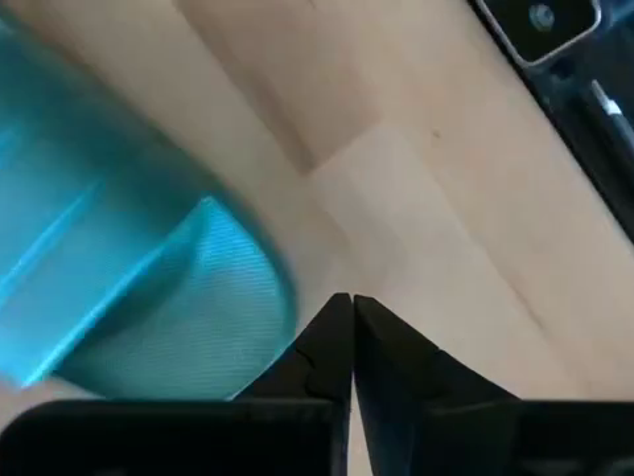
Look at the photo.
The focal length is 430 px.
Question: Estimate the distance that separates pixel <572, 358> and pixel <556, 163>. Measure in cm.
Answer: 8.5 centimetres.

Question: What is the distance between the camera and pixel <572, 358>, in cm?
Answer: 18.3 centimetres.

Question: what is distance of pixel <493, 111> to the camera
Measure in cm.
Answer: 17.5 centimetres.

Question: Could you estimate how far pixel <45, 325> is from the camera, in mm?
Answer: 147 millimetres.

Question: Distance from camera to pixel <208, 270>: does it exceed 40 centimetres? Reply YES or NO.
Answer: NO.

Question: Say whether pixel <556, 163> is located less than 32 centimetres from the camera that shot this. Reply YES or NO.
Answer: YES.

